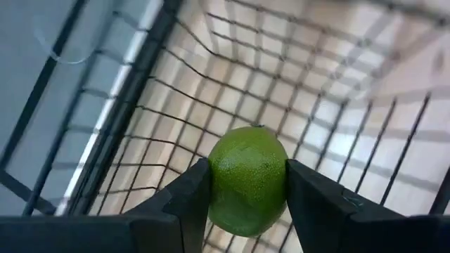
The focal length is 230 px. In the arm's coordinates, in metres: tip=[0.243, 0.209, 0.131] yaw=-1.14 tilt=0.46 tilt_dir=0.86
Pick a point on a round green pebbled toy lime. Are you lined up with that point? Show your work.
Round green pebbled toy lime: pixel (246, 179)
Going straight down, the gripper lands at: (248, 168)
Gap right in the image ≈ 0.001 m
Gap up in the image ≈ -0.004 m
Image right, in the arm's axes = (cos(yaw), sin(yaw)) = (cos(-1.14), sin(-1.14)) = (0.418, -0.909)
Image up, in the arm's axes = (-sin(yaw), cos(yaw)) = (0.909, 0.418)
Move = gap right · image right + gap up · image up = 0.001 · (0.418, -0.909) + (-0.004) · (0.909, 0.418) = (-0.003, -0.003) m
Goal = tip + move = (0.243, 0.209) + (-0.003, -0.003) = (0.240, 0.206) m
Length of the move = √((-0.003)² + (-0.003)²) = 0.004 m
Lined up (within 0.02 m)? 0.004 < 0.02, so yes
